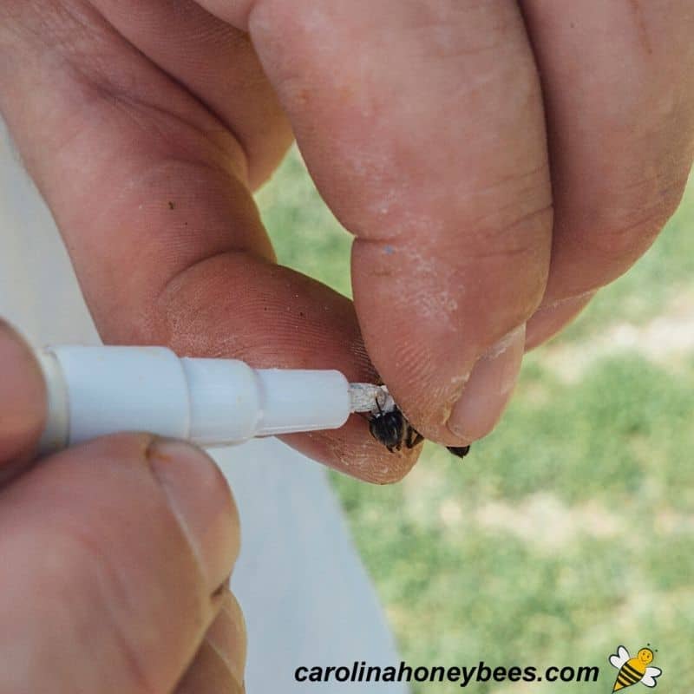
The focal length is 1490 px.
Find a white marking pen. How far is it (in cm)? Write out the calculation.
Location: (188, 397)
Edge pixels: (48, 392), (381, 402)
Size in the image = sqrt((381 - 48)^2 + (402 - 392)^2) = 333 px
True size ≈ 3.6 cm
Depth = focal length * true size / size in the image = 1490 * 3.6 / 333 = 16.1 cm
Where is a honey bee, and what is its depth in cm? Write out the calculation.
Location: (399, 428)
Edge pixels: (370, 415), (463, 457)
Size in the image = sqrt((463 - 370)^2 + (457 - 415)^2) = 102 px
True size ≈ 1.5 cm
Depth = focal length * true size / size in the image = 1490 * 1.5 / 102 = 21.9 cm
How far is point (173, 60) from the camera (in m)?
0.249
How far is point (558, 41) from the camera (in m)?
0.183
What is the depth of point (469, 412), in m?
0.204
